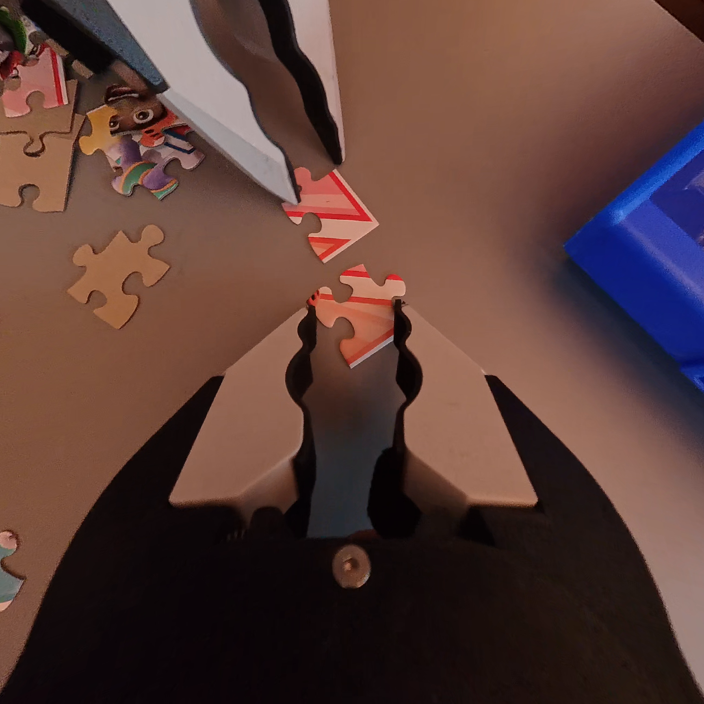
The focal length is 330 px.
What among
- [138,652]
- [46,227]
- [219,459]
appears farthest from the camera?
[46,227]

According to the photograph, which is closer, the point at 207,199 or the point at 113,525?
the point at 113,525

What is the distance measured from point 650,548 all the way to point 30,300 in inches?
11.92

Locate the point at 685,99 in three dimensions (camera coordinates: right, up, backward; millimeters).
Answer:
(170, 129, -160)

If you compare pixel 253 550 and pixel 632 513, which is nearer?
pixel 253 550

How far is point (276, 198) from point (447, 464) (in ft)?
0.492

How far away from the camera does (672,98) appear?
0.526ft

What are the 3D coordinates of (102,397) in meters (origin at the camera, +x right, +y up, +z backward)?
(-0.116, -0.021, -0.155)

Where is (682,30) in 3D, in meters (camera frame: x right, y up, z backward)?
(0.175, 0.170, -0.164)

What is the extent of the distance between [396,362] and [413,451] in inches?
3.23

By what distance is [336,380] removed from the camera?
0.152 meters

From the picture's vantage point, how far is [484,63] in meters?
0.167

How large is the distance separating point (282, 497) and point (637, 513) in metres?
0.158

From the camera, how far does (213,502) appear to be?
63 mm

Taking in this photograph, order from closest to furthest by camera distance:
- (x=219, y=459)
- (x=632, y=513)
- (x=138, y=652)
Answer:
1. (x=138, y=652)
2. (x=219, y=459)
3. (x=632, y=513)

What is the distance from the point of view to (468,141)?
16.2 cm

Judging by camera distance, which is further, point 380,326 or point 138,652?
point 380,326

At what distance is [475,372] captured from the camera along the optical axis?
0.095m

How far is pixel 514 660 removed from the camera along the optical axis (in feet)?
0.139

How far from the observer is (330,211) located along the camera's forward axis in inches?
6.33

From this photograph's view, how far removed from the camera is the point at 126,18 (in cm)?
8.8

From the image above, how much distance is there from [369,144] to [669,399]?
185mm

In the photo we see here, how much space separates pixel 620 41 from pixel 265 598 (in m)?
0.278
